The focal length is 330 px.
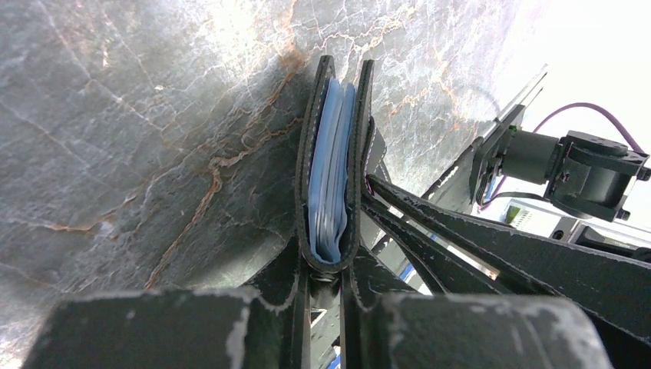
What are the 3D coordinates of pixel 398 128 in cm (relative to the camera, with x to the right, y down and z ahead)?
(4.1, -3.4, 20.1)

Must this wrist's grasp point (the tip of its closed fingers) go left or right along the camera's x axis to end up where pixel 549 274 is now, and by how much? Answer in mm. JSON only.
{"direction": "right", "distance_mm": 68}

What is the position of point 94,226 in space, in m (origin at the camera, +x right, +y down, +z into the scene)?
(-0.059, 0.010, 0.082)

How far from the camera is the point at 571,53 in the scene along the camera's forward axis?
23.20 inches

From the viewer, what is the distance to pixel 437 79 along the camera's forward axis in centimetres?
22.4

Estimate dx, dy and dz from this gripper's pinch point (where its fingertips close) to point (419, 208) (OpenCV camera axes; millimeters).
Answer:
(36, -10, -23)

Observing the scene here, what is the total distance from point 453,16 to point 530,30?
26.7 centimetres

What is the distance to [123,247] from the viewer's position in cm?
9.0

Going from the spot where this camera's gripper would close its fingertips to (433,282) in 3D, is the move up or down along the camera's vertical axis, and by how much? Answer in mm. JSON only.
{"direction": "down", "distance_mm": 19}

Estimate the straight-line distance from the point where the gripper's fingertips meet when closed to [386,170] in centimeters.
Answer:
7.0

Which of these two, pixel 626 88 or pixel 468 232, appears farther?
pixel 626 88

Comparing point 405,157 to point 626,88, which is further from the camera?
point 626,88

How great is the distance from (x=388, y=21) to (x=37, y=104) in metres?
0.139

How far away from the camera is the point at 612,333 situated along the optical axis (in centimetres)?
8.4

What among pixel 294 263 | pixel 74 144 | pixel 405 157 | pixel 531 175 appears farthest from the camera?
pixel 531 175

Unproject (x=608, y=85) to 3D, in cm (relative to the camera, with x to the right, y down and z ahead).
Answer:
(49.0, -17.6, 58.0)

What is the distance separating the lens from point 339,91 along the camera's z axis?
0.107m

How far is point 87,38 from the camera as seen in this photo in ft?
0.228

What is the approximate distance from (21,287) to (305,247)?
0.065 metres

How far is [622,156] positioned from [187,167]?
1.399ft

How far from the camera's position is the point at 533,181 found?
41.1cm

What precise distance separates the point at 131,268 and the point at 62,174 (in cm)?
3.3

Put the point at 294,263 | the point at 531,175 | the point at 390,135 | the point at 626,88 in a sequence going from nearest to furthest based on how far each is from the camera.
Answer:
the point at 294,263 < the point at 390,135 < the point at 531,175 < the point at 626,88

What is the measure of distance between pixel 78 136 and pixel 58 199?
0.015 m

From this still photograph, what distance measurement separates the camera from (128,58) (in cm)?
7.7

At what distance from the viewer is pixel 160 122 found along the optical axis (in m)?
0.087

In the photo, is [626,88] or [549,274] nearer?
[549,274]
